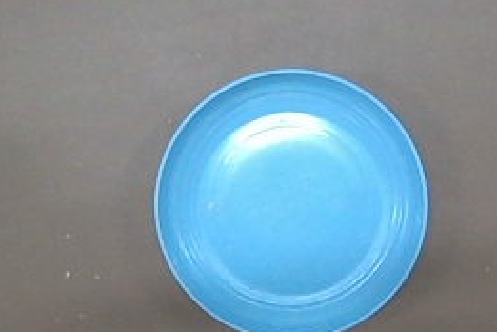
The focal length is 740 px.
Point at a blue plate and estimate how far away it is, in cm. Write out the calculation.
Location: (290, 182)
Endpoints: (157, 205), (427, 205)
Size in pixels = 427 - 157 = 270 px
Physical size: about 19.8 cm
Distance from the camera = focal length * physical size / size in pixels = 740 * 19.8 / 270 = 54.3 cm
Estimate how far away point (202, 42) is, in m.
0.556
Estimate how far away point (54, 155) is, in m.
0.565
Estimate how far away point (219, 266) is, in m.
0.558
